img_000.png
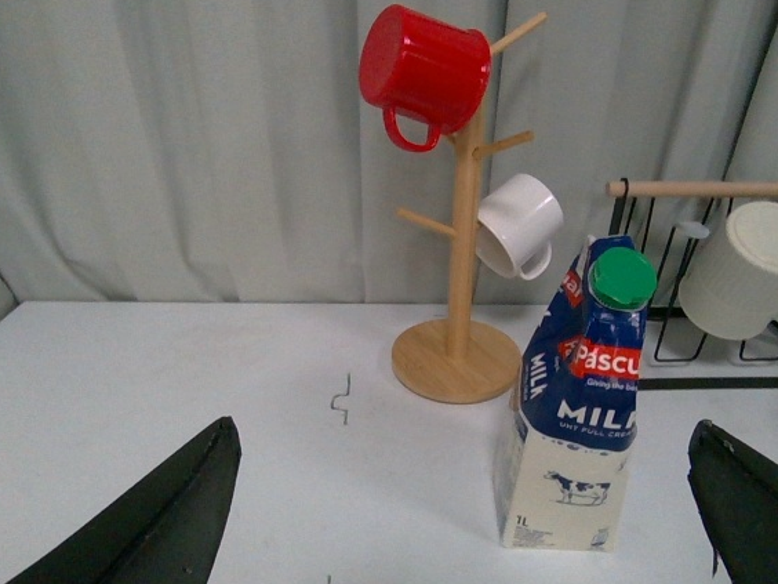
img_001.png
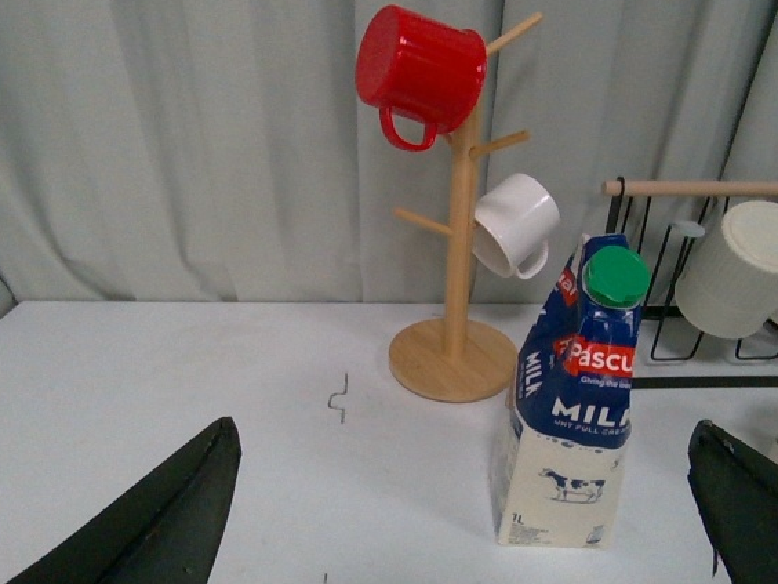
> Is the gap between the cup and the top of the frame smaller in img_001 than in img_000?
No
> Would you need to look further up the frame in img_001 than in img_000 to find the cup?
No
